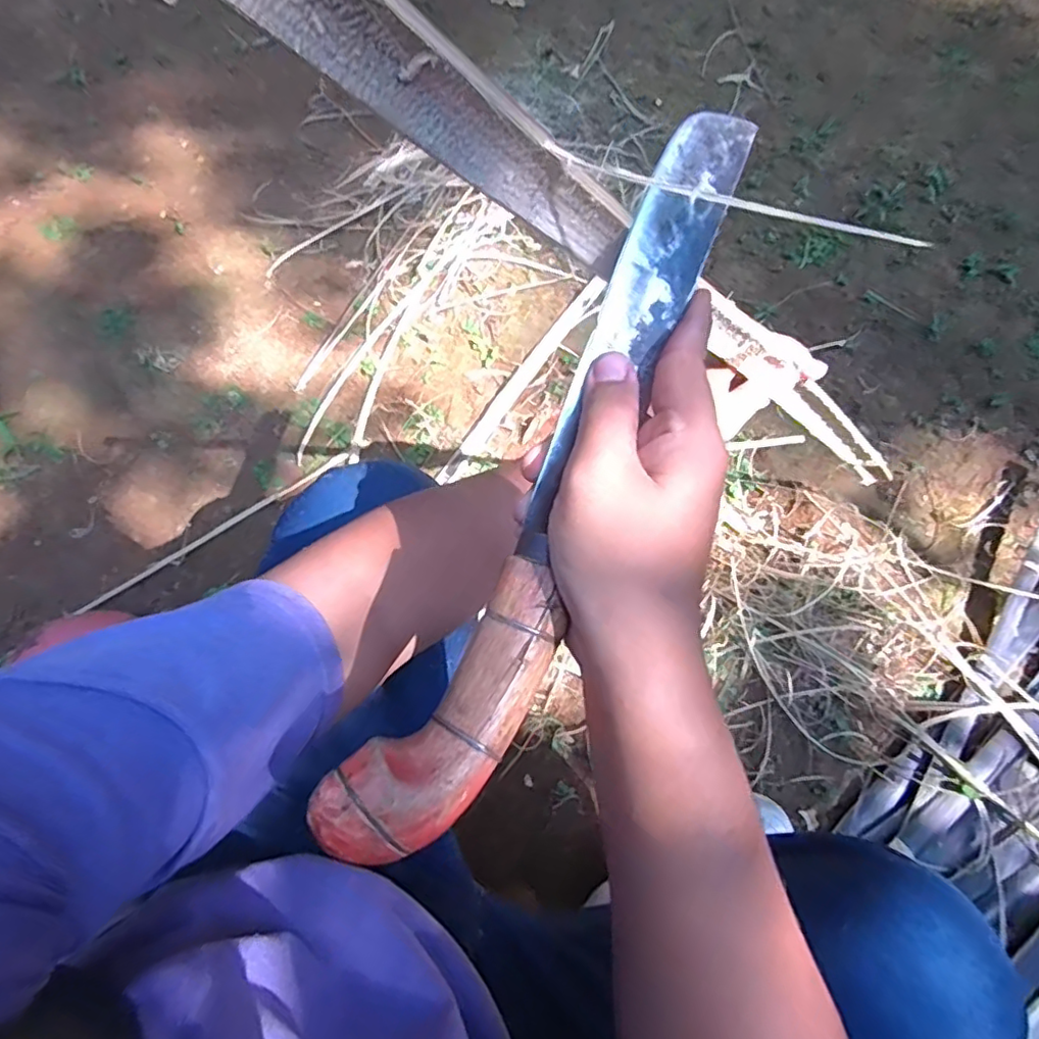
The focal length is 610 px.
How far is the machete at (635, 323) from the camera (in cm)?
25.1
